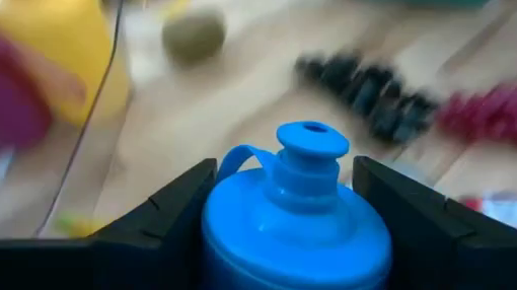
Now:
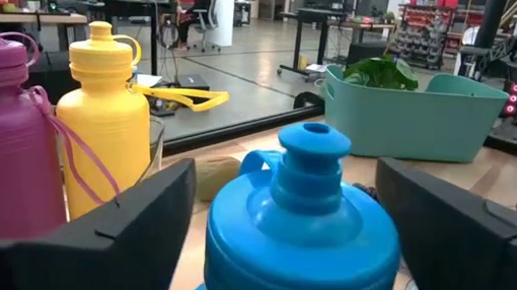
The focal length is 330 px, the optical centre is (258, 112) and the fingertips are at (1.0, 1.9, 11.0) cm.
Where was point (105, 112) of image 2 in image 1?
[44, 16]
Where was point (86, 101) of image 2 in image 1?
[11, 0]
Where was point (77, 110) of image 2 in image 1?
[10, 16]
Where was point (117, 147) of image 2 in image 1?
[71, 49]
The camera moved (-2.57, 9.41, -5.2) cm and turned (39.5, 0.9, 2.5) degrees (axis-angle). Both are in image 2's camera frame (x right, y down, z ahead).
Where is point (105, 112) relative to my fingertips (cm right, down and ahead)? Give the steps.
Same point in image 1: (44, 16)
Lens distortion: small
With the camera's turn undone = (44, 16) rotated by (-39.5, -0.9, -2.5) degrees = (25, 265)
Disparity in y = 265 - 112 = 153 px
Pixels from centre = 265 - 112 = 153 px
Depth = (focal length * move down - pixels from centre * move ahead) / disparity = (330 * 9.41 - 153 * (-5.2)) / 153 = (3105.3 - (-795.6)) / 153 = 3900.9 / 153 = 25.5 cm
Right of the camera = (x - centre x) * depth / focal length = (105 - 258) * 25.5 / 330 = -11.8 cm
Down from the camera = (y - centre y) * depth / focal length = (112 - 112) * 25.5 / 330 = 0.0 cm
From the fingertips = (right, down, depth) - fingertips = (-11.8, 0.0, 25.5) - (1.0, 1.9, 11.0) = (-12.8, -1.9, 14.5) cm
If I closed now, would that point be between the fingertips? no
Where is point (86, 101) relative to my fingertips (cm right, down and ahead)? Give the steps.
Same point in image 1: (11, 0)
Lens distortion: small
With the camera's turn undone = (11, 0) rotated by (-39.5, -0.9, -2.5) degrees = (-3, 249)
Disparity in y = 249 - 101 = 148 px
Pixels from centre = 249 - 112 = 137 px
Depth = (focal length * move down - pixels from centre * move ahead) / disparity = (330 * 9.41 - 137 * (-5.2)) / 148 = (3105.3 - (-712.4)) / 148 = 3817.7 / 148 = 25.8 cm
Right of the camera ~ -13.6 cm
Down from the camera ~ -0.8 cm
From the fingertips = (right, down, depth) - fingertips = (-13.6, -0.8, 25.8) - (1.0, 1.9, 11.0) = (-14.6, -2.7, 14.8) cm
If I closed now, would that point be between the fingertips? no
